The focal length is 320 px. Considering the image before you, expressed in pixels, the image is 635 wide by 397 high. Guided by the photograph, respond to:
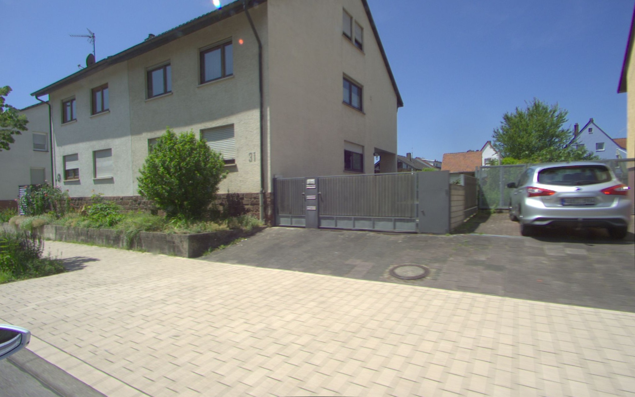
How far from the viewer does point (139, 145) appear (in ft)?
45.7

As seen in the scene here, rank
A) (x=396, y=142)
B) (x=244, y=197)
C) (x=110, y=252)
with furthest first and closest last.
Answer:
(x=396, y=142)
(x=244, y=197)
(x=110, y=252)

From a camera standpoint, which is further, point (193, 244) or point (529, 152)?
point (529, 152)

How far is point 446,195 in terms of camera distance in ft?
24.4

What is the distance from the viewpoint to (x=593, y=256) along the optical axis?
219 inches

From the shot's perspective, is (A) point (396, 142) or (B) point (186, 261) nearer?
(B) point (186, 261)

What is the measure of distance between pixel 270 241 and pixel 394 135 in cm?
1373

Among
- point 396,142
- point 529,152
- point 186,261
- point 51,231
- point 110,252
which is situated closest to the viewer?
point 186,261

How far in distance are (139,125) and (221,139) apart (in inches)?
196

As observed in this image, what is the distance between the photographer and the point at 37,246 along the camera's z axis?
23.3ft

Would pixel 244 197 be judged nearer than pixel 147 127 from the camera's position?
Yes

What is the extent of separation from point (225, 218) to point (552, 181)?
859cm

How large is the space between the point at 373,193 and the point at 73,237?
34.0 ft

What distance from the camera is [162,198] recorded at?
372 inches

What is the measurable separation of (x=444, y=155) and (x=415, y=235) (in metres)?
53.8

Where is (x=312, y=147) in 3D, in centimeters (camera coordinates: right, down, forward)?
(-22, -203, 1208)

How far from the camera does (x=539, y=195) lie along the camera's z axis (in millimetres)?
6515

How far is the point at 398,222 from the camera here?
8107 millimetres

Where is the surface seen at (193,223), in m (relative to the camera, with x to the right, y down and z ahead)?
(-3.47, 0.51, 9.07)

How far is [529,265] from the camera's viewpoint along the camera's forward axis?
5448 millimetres

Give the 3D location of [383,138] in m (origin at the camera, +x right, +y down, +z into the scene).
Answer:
(3.71, -3.58, 18.35)

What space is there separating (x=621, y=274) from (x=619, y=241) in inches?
77.2

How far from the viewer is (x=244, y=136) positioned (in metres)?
10.7
